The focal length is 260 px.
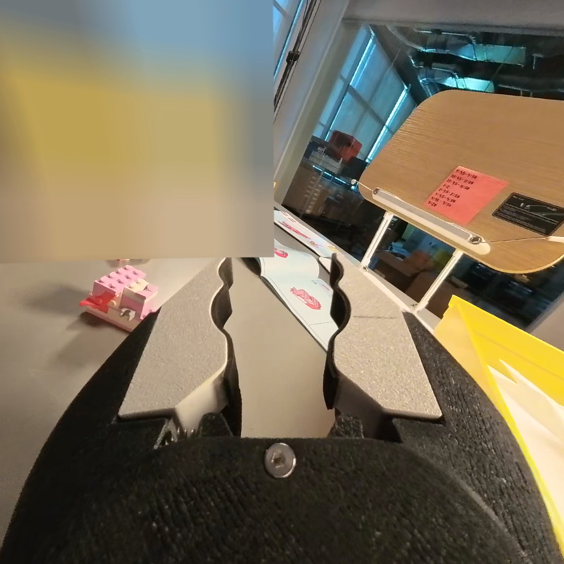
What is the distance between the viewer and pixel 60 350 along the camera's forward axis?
0.534 feet

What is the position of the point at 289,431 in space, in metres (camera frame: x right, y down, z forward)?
(0.006, 0.103, 0.184)

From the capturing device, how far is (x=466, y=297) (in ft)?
8.515

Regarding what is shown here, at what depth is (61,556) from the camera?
0.040 metres

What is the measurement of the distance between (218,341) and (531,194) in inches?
18.26

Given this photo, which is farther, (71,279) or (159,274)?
(159,274)

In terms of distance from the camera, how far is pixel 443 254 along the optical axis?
4009mm

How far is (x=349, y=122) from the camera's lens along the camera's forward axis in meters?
4.594

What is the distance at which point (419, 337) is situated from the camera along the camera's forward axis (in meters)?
0.082

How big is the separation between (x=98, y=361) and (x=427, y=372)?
185 millimetres

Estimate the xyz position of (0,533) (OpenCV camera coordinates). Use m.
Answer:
(-0.103, 0.092, 0.098)

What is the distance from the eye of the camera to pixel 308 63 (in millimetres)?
3196

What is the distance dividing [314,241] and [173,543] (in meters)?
0.632

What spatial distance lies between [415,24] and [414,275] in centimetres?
251.5

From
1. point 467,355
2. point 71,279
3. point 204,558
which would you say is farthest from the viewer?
point 71,279

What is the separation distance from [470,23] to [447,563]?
11.740ft

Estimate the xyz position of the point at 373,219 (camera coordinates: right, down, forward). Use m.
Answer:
(1.425, -0.981, 4.063)

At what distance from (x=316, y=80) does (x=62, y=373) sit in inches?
162.50

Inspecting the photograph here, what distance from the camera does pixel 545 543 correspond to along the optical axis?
0.044 metres

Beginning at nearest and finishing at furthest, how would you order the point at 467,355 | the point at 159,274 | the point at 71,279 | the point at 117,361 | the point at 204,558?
the point at 204,558 → the point at 117,361 → the point at 467,355 → the point at 71,279 → the point at 159,274

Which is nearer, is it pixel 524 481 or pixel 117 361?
pixel 524 481

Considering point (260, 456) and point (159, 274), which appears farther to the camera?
point (159, 274)

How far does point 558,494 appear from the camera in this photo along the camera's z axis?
140 mm
